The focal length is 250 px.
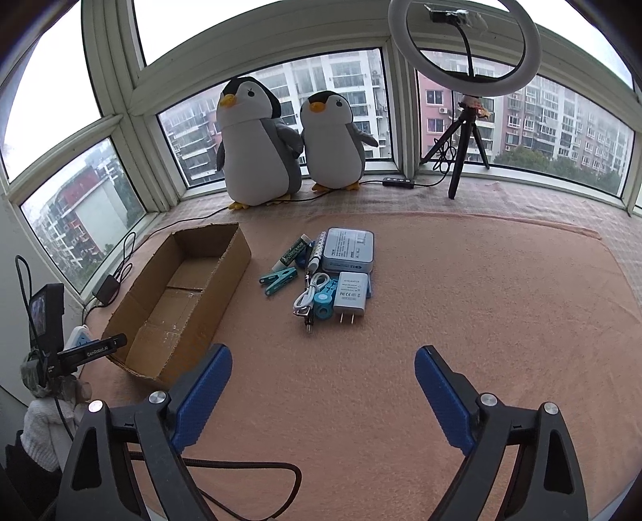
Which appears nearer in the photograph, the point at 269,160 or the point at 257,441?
the point at 257,441

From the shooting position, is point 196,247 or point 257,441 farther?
point 196,247

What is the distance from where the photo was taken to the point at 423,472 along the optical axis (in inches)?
6.24

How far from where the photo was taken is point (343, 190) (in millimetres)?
519

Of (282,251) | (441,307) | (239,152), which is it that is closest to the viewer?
(441,307)

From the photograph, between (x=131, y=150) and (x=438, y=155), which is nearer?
(x=438, y=155)

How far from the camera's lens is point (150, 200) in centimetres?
62.8

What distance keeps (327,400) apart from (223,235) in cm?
30.4

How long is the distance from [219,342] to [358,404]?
193 millimetres

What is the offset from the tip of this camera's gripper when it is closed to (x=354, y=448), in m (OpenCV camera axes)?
(0.029, 0.121, 0.060)

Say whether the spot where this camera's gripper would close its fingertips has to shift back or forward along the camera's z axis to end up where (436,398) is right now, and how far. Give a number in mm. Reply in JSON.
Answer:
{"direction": "back", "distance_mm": 47}

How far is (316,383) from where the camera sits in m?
0.243

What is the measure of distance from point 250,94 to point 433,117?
0.392 m

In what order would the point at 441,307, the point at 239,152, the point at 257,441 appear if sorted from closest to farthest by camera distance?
1. the point at 257,441
2. the point at 441,307
3. the point at 239,152

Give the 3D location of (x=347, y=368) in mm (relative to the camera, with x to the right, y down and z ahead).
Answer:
(27, 95, 248)

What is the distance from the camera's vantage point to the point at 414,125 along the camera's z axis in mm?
426

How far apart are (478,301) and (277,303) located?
26.5 cm

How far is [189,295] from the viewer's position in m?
0.364

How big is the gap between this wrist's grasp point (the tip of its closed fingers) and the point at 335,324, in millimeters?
162

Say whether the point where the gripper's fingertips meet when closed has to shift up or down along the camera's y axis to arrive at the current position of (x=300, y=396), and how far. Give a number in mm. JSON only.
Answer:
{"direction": "down", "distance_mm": 85}

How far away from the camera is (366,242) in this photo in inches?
13.51

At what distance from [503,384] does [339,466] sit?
0.187 m

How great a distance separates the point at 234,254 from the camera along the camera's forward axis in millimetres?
349

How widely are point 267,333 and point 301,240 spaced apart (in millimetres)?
140

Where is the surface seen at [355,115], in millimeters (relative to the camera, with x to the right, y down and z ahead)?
(76, -378, 480)

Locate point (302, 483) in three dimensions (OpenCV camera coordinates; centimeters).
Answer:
(-1.8, 18.9, 17.1)

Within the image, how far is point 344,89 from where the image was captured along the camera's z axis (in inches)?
17.15
